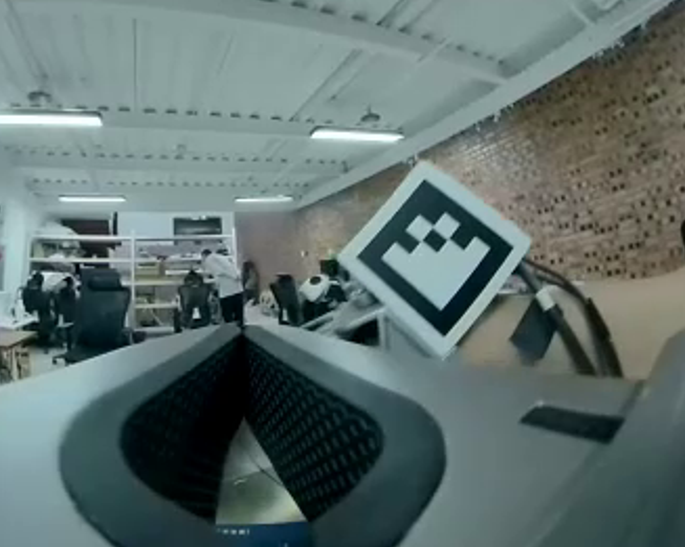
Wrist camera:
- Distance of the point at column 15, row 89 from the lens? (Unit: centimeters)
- 157.5 centimeters
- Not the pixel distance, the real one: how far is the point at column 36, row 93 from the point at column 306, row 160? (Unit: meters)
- 3.988 meters
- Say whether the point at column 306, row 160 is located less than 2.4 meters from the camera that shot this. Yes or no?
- no
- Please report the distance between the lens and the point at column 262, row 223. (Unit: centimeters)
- 567.7 centimeters
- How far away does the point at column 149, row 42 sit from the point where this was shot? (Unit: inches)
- 65.5 inches
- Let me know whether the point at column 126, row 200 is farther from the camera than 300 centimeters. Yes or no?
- yes
